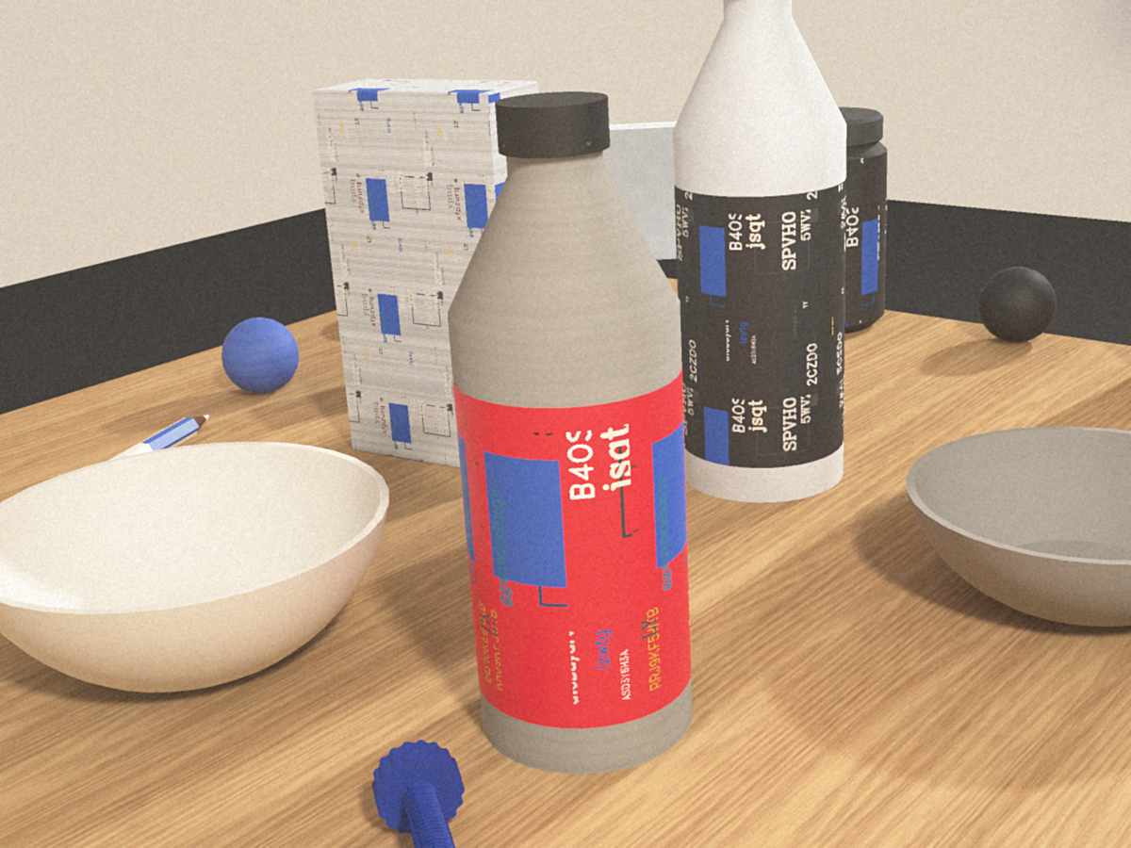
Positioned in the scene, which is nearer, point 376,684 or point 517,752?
point 517,752

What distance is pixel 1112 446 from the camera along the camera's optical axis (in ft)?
1.781

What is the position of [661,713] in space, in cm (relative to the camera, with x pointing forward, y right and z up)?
(42.1, 2.8, -8.4)

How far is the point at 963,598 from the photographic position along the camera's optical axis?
1.661 ft

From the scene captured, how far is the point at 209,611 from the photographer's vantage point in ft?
1.407

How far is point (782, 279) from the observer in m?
0.564

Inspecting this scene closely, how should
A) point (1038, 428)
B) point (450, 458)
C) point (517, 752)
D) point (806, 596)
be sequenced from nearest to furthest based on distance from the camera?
1. point (517, 752)
2. point (806, 596)
3. point (1038, 428)
4. point (450, 458)

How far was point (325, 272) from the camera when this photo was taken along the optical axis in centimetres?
504.5

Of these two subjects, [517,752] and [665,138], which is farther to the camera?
[665,138]

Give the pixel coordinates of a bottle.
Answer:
(572, 456)

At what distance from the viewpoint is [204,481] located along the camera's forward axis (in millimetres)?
553

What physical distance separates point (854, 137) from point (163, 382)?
0.395m

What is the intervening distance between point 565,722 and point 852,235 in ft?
1.461

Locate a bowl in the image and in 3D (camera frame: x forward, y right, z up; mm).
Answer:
[186,553], at (545, -142, -48)

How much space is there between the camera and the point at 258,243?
218.80 inches

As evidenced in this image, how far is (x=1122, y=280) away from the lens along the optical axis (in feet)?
14.362

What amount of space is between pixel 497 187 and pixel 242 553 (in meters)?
0.178

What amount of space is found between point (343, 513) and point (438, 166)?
160mm

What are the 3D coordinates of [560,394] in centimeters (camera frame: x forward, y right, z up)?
(37.9, -0.1, 0.8)
